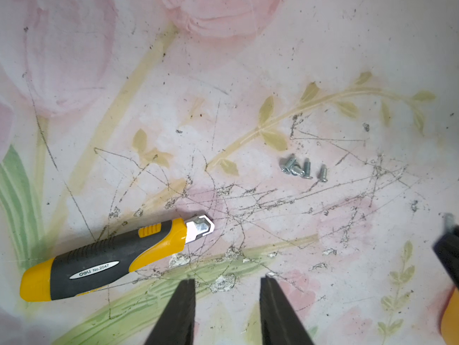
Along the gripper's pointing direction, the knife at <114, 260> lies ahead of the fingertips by 7.7 centimeters.
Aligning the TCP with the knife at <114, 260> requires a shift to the left.
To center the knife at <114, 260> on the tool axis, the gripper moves 9.4 centimeters left and 7.0 centimeters down.
